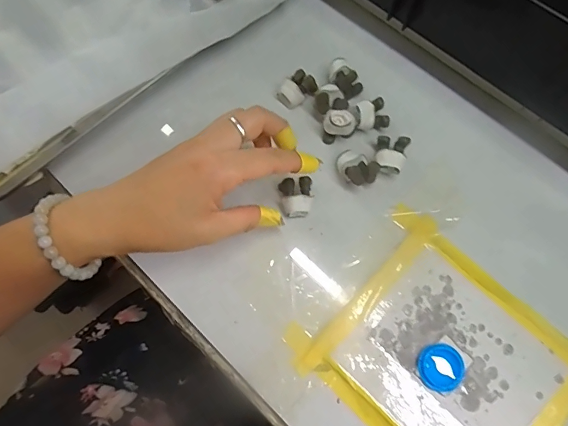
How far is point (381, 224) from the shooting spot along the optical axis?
0.313 m

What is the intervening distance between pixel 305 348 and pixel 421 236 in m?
0.117

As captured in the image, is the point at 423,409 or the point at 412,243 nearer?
the point at 423,409

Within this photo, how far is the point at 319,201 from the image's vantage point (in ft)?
1.034

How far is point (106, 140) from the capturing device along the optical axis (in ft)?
1.105

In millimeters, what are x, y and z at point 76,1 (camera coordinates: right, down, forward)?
(-171, -174, 344)

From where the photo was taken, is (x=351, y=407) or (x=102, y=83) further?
(x=102, y=83)

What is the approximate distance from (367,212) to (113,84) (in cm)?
21.3

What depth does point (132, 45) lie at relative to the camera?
328mm

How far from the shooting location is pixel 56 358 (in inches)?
17.70

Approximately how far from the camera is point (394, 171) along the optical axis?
1.015 feet

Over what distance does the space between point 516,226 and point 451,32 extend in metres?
0.177

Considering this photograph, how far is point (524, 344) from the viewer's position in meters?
0.281

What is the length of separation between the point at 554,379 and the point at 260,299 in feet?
0.660

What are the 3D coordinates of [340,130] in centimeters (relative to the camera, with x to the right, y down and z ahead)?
(4.3, -6.2, 31.3)

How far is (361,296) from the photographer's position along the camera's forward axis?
29.2 centimetres

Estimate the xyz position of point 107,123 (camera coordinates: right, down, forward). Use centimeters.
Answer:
(-13.9, -7.0, 32.8)

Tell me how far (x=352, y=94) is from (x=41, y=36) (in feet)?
0.830

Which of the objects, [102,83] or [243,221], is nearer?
[243,221]

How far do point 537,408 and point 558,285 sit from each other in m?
0.085

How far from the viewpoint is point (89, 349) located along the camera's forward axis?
1.467 feet
